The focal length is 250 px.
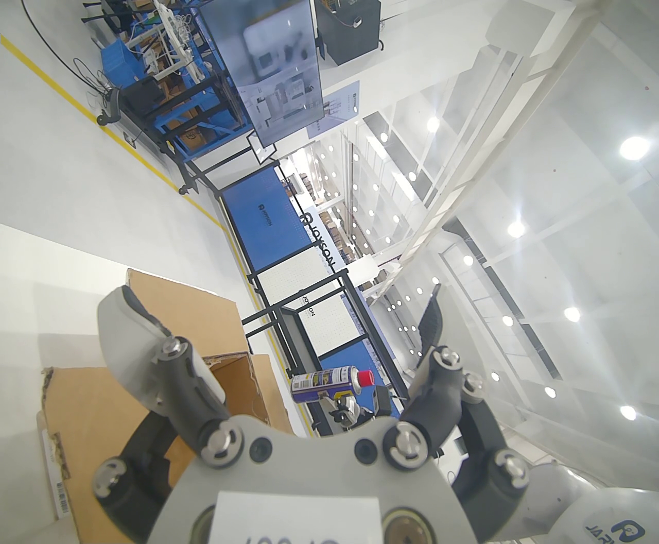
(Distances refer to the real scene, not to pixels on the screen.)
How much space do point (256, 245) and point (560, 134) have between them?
528.2cm

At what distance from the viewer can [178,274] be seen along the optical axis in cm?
189.2

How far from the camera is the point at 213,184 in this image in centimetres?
363.8

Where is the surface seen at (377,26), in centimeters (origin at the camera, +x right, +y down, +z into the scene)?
(75.5, -304.0, 280.1)

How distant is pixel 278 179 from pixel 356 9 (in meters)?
2.170

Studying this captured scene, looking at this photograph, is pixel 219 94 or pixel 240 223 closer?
pixel 219 94

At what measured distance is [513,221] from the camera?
4.518 meters

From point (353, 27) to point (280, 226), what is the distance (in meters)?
2.568

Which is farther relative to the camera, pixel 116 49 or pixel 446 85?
pixel 446 85

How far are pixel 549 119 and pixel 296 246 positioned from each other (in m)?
4.846

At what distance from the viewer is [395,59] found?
10.211 feet

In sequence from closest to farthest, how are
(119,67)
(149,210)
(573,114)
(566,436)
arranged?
(149,210) → (119,67) → (573,114) → (566,436)

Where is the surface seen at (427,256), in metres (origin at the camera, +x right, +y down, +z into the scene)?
(2.702, -0.472, 5.906)

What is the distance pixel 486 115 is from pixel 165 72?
4982mm

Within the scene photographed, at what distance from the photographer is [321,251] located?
344.7 cm

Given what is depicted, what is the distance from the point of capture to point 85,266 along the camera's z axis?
0.425 meters

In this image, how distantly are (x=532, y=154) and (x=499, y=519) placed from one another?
600.0 cm

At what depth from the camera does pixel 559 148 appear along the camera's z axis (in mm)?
3769

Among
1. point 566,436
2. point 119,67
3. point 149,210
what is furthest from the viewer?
point 566,436

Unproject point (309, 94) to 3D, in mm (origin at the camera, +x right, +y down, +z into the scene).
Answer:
(-55, -1859, 2460)

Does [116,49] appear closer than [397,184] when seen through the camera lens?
Yes

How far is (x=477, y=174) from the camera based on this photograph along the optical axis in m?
4.695

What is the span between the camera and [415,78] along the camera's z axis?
3.505 metres
